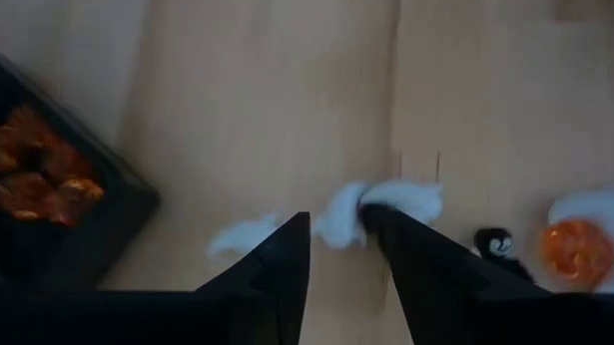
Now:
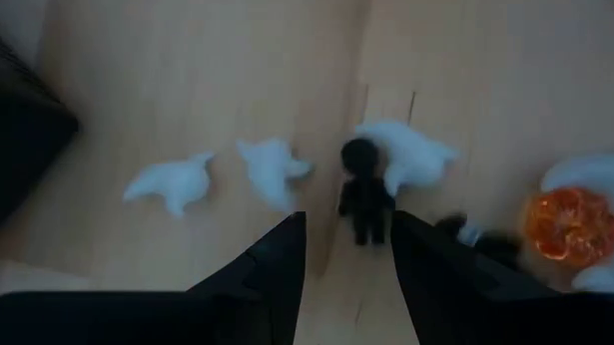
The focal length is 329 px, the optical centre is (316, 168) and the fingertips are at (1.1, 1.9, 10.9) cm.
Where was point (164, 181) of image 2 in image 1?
[241, 238]
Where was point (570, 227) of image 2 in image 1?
[576, 251]
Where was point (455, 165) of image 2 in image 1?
[476, 206]
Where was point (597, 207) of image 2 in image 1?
[594, 235]
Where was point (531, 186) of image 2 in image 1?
[540, 221]
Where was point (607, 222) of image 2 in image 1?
[604, 246]
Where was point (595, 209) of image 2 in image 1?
[593, 236]
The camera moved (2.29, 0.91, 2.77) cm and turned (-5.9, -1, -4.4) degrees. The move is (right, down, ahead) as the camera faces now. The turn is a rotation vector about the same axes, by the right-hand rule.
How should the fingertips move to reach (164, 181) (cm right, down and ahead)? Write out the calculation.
Match in image 1: (241, 238)
Lens distortion: small
Without the rotation = (241, 238) rotated by (5.9, 1, 4.4) degrees = (244, 197)
Shift in x = 244 - 164 = 80 px
Pixels from centre = 244 - 316 = -72 px
Depth = (focal length × move right - pixels from centre × move ahead) / shift = (329 × 2.29 - (-72) × 2.77) / 80 = (753.41 - (-199.44)) / 80 = 952.85 / 80 = 11.9 cm
Right of the camera = (x - centre x) × depth / focal length = (164 - 316) × 11.9 / 329 = -5.5 cm
Down from the camera = (y - centre y) × depth / focal length = (181 - 168) × 11.9 / 329 = 0.5 cm
Offset = (right, down, depth) - fingertips = (-5.5, 0.5, 11.9) - (1.1, 1.9, 10.9) = (-6.6, -1.4, 1.0) cm
Between the fingers? no
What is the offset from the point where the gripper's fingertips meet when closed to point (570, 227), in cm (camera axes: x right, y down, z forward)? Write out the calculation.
Match in image 1: (576, 251)
Lens distortion: small, but the shift is too small to rely on once the turn is undone
Depth by eye ≈ 9.5 cm
Right of the camera ≈ 7.5 cm
Down from the camera ≈ 1.8 cm
Offset = (right, down, depth) - fingertips = (7.5, 1.8, 9.5) - (1.1, 1.9, 10.9) = (6.4, -0.1, -1.4) cm
Between the fingers? no
